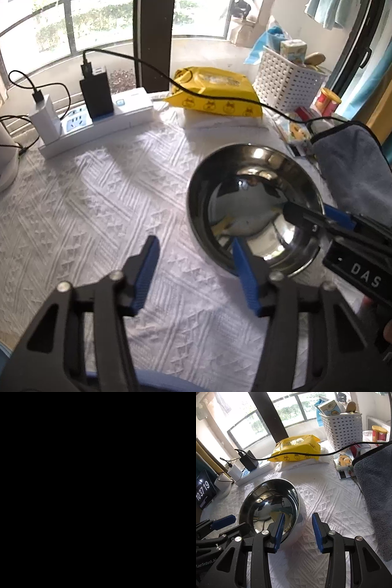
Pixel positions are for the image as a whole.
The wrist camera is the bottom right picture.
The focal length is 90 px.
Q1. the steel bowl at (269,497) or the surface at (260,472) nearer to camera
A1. steel bowl at (269,497)

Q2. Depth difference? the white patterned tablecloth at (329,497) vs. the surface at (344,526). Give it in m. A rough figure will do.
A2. 0.04

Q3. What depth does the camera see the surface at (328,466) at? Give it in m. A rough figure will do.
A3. 0.22

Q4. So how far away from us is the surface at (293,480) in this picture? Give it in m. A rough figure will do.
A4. 0.23

